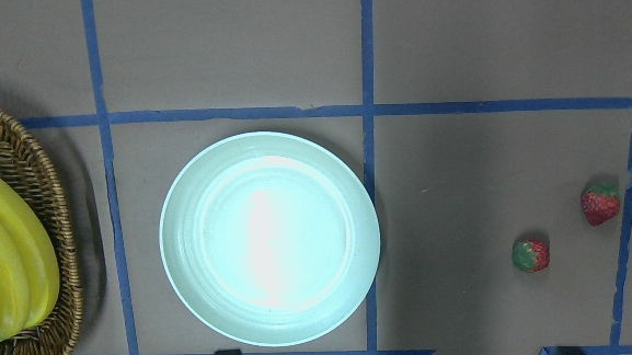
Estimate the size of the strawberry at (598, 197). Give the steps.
Physical size: about 3.4 cm
Edges: (595, 183), (605, 220)
Size in the image = sqrt((605 - 595)^2 + (220 - 183)^2) = 38 px
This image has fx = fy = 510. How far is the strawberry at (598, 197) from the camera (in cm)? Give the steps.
Distance = focal length * physical size / size in the image = 510 * 3.4 / 38 = 45.6 cm
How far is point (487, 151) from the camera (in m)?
0.458
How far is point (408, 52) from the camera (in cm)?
43.8
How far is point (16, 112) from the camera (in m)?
0.453
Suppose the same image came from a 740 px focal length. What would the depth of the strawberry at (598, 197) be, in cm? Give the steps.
Distance = focal length * physical size / size in the image = 740 * 3.4 / 38 = 66.2 cm
